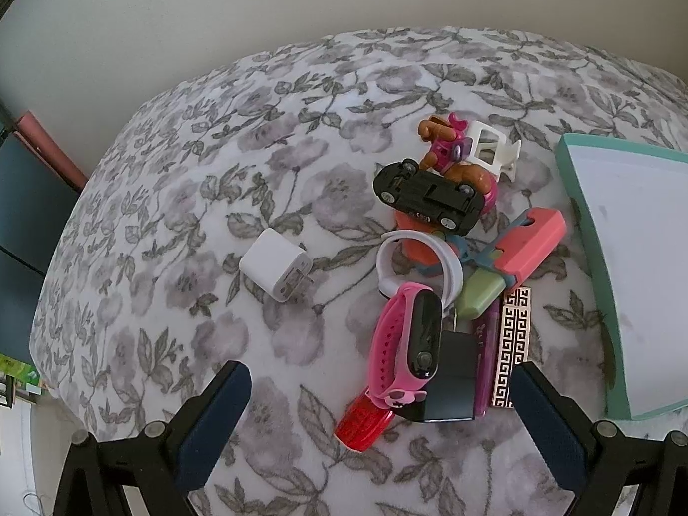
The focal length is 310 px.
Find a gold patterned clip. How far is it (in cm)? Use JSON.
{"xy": [516, 301], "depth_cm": 18.4}
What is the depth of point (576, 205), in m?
0.203
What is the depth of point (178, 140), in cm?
38.0
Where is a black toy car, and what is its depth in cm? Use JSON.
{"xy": [425, 195], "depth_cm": 19.1}
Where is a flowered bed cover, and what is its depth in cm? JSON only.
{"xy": [280, 139], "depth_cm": 30.7}
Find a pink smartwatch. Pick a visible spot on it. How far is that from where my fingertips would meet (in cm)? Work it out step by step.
Where the fingertips would meet: at (377, 356), depth ~ 13.1 cm
Pink smartwatch: at (405, 346), depth ~ 13.8 cm
Forward = object depth - fingertip depth = 13.8 - 13.1 = 0.7 cm
Right of the fingertips ~ 1.3 cm
Down from the fingertips ~ -0.2 cm
Straight-line distance = sqrt(forward**2 + right**2 + down**2) = sqrt(0.7**2 + 1.3**2 + (-0.2)**2) = 1.5 cm
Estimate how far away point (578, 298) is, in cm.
18.9
